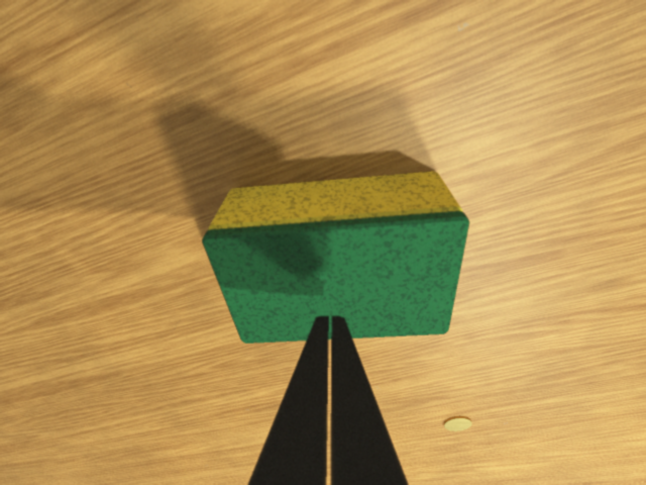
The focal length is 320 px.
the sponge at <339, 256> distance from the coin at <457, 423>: 9.3 inches
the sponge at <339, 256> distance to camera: 4.6 inches
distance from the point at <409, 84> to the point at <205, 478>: 17.1 inches
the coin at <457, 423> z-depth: 10.5 inches
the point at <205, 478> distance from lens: 14.1 inches
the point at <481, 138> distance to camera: 5.2 inches
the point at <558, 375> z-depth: 9.0 inches
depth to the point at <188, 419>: 11.0 inches
